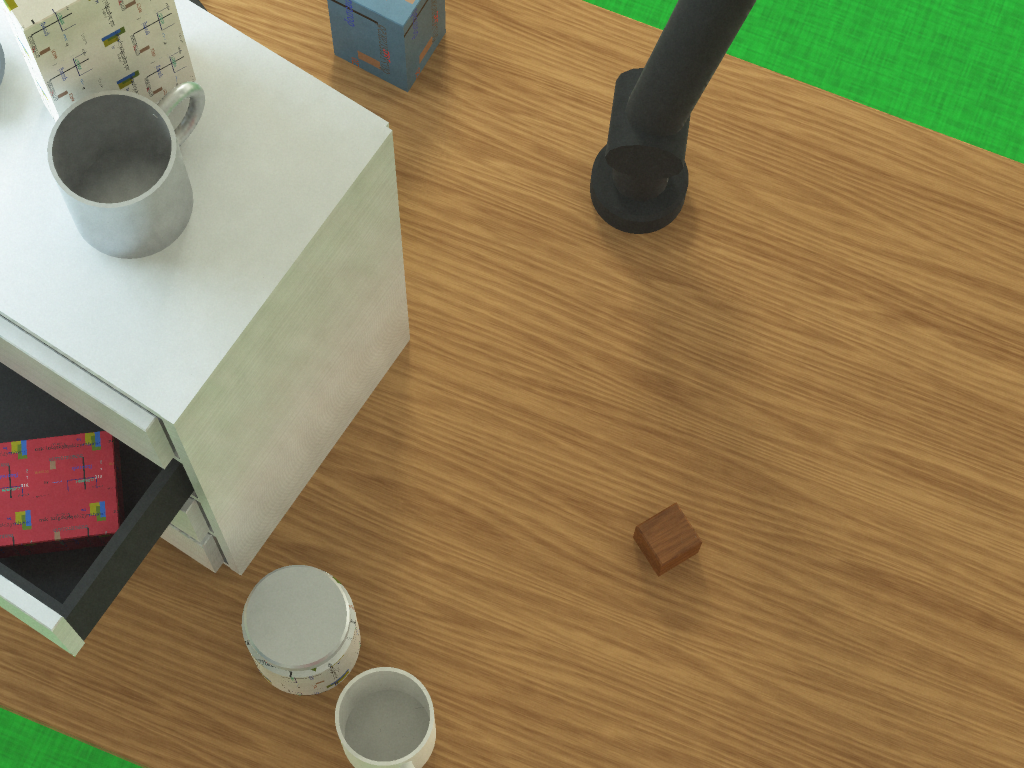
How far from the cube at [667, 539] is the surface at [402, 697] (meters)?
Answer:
Approx. 0.25 meters.
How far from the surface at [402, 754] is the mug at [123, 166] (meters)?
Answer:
Approx. 0.55 meters.
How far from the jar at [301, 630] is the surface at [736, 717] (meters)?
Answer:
Approx. 0.36 meters.
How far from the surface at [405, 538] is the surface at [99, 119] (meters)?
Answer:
Approx. 0.53 meters.
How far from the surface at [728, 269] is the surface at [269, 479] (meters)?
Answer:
Approx. 0.45 meters.
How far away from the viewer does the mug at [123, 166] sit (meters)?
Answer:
Approx. 1.42 meters.
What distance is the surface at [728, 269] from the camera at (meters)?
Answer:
Approx. 1.85 meters.
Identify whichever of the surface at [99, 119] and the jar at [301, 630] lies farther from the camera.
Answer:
The jar at [301, 630].
